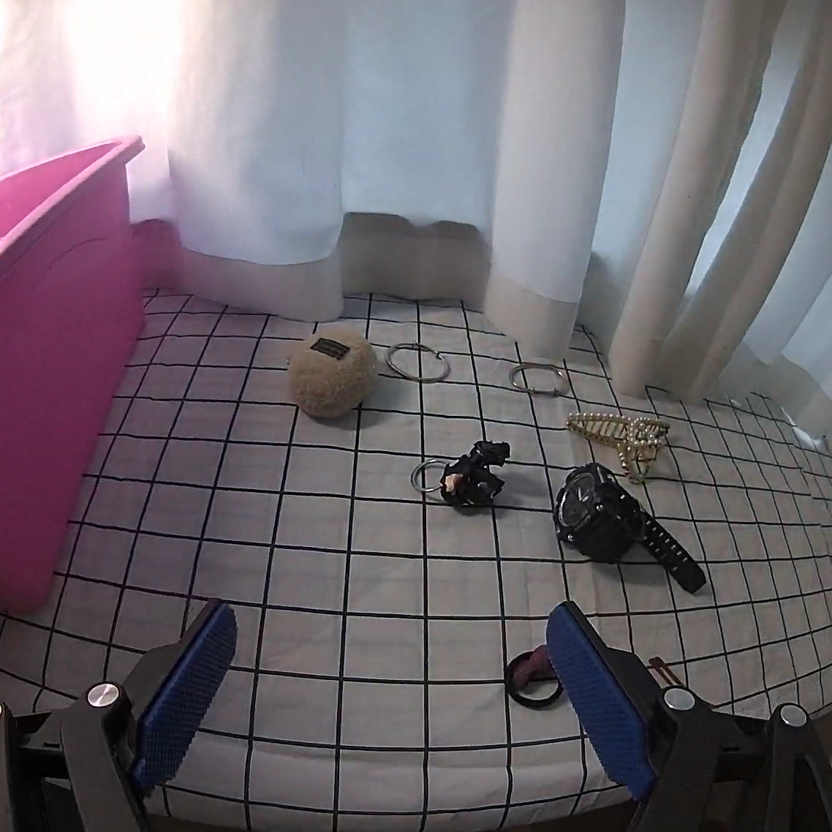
Question: After turning this image 90 degrees to the right, is the black watch in the top or bottom half?
Answer: bottom

Question: Is it wrong to say that the black watch sits left of the beige fuzzy ball from the camera's point of view?
Answer: yes

